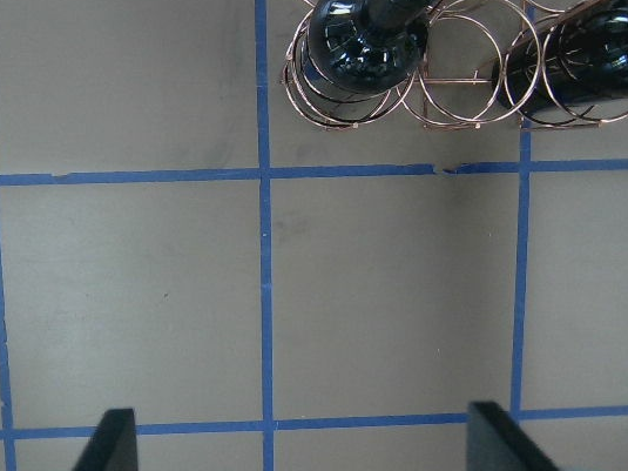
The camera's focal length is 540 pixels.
In the wrist view, how should the gripper be shifted to sit in line with the bottle at pixel column 365, row 44? I need it in centimeters. Answer in a sentence. Answer: Along its own axes, the gripper should go toward the bottle at pixel column 365, row 44 by 4.7 cm to the right and 14.1 cm up.
Along the line the hand is pointing, how far ahead of the fingertips does the bottle at pixel column 365, row 44 lie? I need it in centimeters. Answer in a sentence. Answer: Moving straight along its axis, the tool tip reaches the level of the bottle at pixel column 365, row 44 after 15.2 cm.
